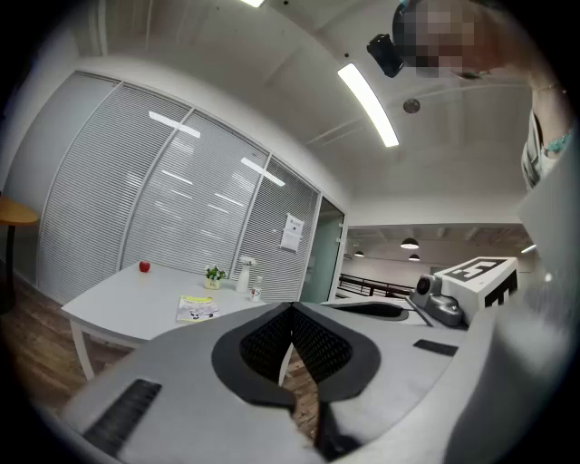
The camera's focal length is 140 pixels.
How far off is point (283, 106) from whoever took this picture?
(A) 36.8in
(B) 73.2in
(B)

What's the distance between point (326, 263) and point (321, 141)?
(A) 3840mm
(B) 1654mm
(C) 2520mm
(C)

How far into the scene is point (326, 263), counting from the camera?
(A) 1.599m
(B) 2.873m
(B)

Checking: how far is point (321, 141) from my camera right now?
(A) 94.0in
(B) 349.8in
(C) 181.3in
(A)

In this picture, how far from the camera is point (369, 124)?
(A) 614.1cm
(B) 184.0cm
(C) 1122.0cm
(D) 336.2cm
(B)

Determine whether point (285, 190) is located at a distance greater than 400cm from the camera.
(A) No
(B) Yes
(A)

